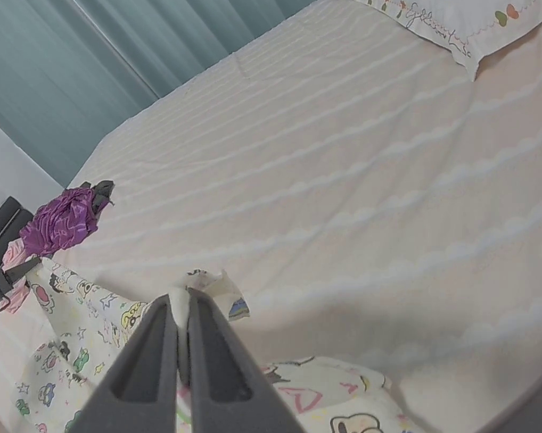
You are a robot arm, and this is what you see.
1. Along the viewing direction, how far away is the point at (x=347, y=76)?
approx. 0.500m
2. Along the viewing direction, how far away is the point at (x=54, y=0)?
approx. 0.960m
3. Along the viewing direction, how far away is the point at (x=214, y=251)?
approx. 0.403m
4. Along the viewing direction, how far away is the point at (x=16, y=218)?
approx. 1.809m
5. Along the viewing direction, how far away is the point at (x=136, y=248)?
approx. 0.503m
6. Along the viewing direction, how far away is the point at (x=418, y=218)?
approx. 0.285m
